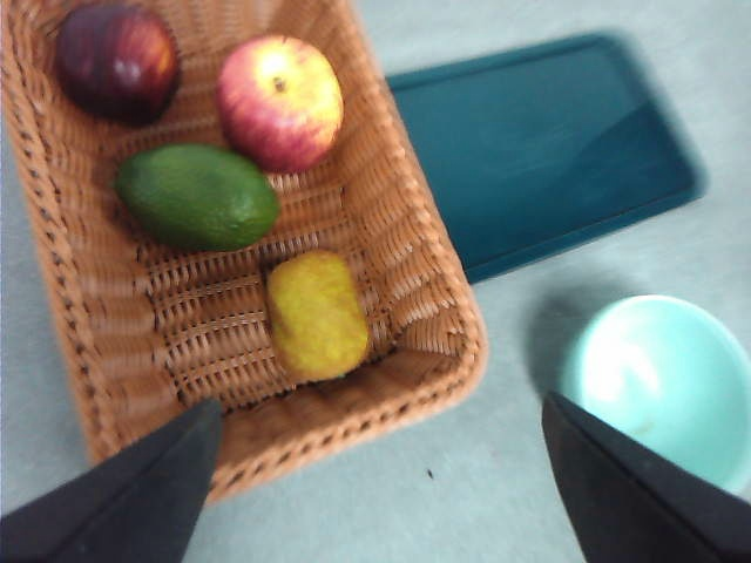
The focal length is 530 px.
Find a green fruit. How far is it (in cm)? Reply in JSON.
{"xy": [200, 196], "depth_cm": 27.2}
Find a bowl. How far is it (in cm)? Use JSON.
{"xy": [655, 366], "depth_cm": 37.3}
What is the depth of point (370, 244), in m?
0.328
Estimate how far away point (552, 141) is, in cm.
40.4
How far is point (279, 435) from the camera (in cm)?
25.7
